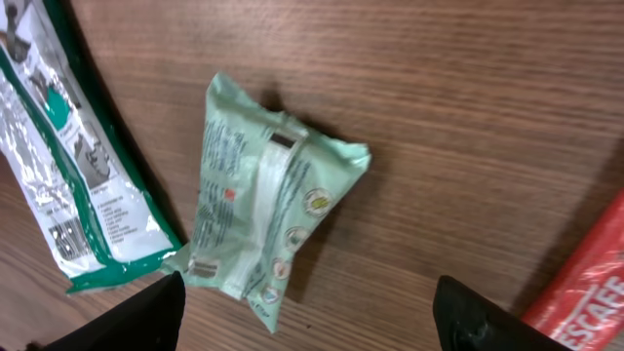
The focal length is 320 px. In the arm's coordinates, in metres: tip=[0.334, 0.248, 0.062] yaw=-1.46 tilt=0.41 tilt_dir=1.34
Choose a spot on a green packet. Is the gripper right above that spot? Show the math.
Green packet: at (280, 171)
Going straight down, the gripper lands at: (364, 204)
Offset right in the image ≈ -0.030 m
Offset up in the image ≈ 0.023 m
Image right, in the arm's axes = (cos(yaw), sin(yaw)) = (cos(-1.46), sin(-1.46)) = (0.111, -0.994)
Image up, in the arm's axes = (-sin(yaw), cos(yaw)) = (0.994, 0.111)
Move = offset right * image right + offset up * image up = -0.030 * (0.111, -0.994) + 0.023 * (0.994, 0.111) = (0.020, 0.032) m
New position = tip + move = (0.334, 0.248) + (0.020, 0.032) = (0.354, 0.280) m
Length of the move = sqrt(0.020^2 + 0.032^2) = 0.038 m
Lined up (within 0.02 m)? 0.038 >= 0.02, so no
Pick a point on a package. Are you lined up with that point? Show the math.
Package: at (109, 237)
Going straight down, the gripper lands at: (364, 204)
Offset right in the image ≈ -0.189 m
Offset up in the image ≈ -0.054 m
Image right, in the arm's axes = (cos(yaw), sin(yaw)) = (cos(-1.46), sin(-1.46)) = (0.111, -0.994)
Image up, in the arm's axes = (-sin(yaw), cos(yaw)) = (0.994, 0.111)
Move = offset right * image right + offset up * image up = -0.189 * (0.111, -0.994) + (-0.054) * (0.994, 0.111) = (-0.075, 0.182) m
New position = tip + move = (0.334, 0.248) + (-0.075, 0.182) = (0.259, 0.430) m
Length of the move = sqrt((-0.075)^2 + 0.182^2) = 0.197 m
Lined up (within 0.02 m)? 0.197 >= 0.02, so no
